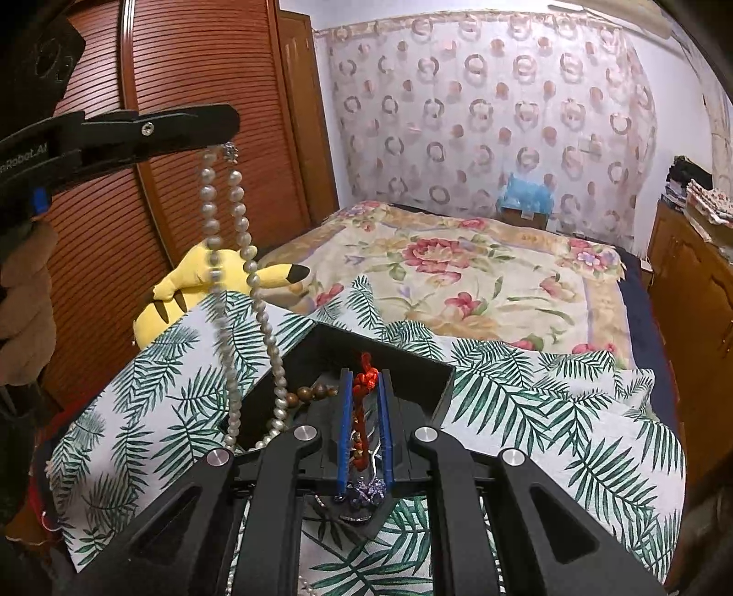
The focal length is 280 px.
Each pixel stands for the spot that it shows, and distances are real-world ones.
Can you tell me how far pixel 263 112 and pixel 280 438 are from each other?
129.5cm

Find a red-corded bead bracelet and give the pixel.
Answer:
(364,384)

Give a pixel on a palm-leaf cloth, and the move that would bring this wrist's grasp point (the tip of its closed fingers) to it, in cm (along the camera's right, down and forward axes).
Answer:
[549, 413], offset (15.9, 5.3, 6.5)

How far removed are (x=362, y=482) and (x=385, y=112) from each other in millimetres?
2144

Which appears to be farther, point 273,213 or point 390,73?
point 390,73

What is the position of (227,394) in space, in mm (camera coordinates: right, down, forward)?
(-147, 91, 266)

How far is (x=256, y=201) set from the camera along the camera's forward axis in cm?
106.6

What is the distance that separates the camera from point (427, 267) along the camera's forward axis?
0.953 metres

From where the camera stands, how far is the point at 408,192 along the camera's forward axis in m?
1.987

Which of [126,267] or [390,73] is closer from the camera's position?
[126,267]

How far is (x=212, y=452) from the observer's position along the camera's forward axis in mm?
65

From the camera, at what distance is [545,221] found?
1.405 m

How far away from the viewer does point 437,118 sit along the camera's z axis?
1.531 m

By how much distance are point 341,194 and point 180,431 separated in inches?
93.01

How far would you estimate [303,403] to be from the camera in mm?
237

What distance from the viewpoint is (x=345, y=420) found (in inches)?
3.46

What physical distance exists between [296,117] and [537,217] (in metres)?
1.450

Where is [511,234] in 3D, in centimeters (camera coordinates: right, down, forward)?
(62.3, -31.8, 106.1)

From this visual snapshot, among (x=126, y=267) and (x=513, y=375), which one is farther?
(x=126, y=267)

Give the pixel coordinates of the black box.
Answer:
(349, 362)
